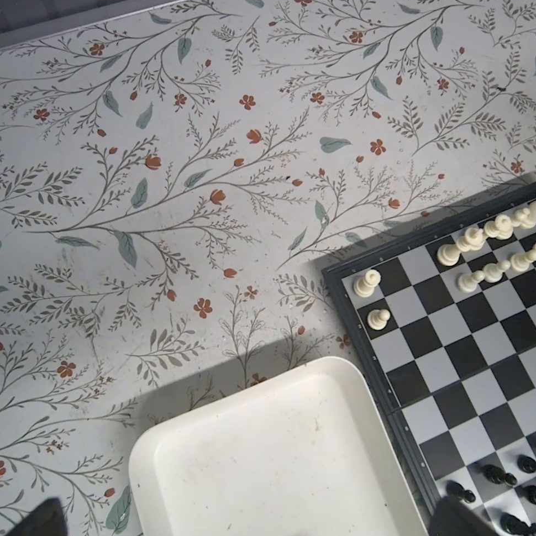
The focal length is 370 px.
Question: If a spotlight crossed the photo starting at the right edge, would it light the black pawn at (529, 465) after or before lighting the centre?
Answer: before

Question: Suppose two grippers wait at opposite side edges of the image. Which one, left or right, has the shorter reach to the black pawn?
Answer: right

